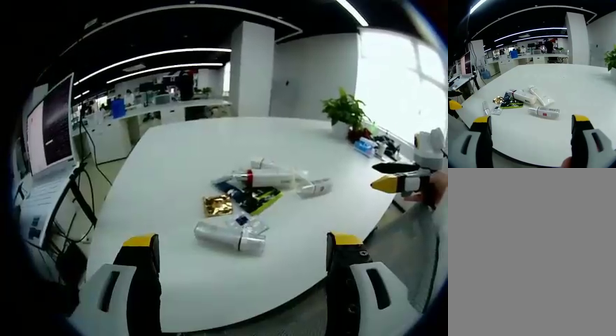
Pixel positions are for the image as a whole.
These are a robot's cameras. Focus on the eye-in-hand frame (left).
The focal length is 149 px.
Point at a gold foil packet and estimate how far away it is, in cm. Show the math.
Position in the image: (218, 204)
Edge pixels: (203, 208), (232, 203)
Span in the image = √((232 - 203)² + (208 - 203)²) = 29 px
Actual span ≈ 6.4 cm
Depth = focal length × actual span / span in the image = 149 × 6.4 / 29 = 32.9 cm
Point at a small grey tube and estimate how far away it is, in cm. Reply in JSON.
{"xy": [315, 186], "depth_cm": 34.9}
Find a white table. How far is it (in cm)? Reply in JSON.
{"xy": [210, 150], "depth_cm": 57.2}
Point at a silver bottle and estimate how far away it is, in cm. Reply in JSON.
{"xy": [229, 236], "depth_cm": 22.6}
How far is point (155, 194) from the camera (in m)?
0.341
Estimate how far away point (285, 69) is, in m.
2.682
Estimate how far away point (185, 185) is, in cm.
38.1
